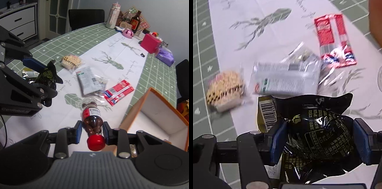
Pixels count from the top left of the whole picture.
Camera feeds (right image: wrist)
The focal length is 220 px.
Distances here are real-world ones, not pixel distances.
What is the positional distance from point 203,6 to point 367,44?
0.52m

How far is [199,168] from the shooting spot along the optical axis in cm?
7.2

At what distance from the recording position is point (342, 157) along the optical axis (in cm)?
14.1

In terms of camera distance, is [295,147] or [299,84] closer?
[295,147]

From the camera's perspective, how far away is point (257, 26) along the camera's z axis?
49.0cm

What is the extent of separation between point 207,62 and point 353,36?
0.32 meters

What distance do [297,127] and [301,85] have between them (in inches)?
8.12

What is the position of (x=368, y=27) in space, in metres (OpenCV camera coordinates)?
(0.160, -0.132, 0.400)

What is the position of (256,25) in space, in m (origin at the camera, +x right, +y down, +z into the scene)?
(-0.076, -0.158, 0.493)

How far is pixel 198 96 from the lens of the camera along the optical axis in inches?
17.07

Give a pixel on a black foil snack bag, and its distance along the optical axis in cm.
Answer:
(318,139), 13.9 cm

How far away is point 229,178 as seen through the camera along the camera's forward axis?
32.8cm

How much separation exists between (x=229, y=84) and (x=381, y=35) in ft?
0.93

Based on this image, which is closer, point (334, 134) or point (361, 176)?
point (334, 134)

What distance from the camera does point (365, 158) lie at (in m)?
0.10

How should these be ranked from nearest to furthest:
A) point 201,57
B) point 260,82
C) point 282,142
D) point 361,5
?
point 282,142 < point 260,82 < point 361,5 < point 201,57

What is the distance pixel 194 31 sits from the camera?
563mm

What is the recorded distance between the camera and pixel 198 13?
61.1 cm
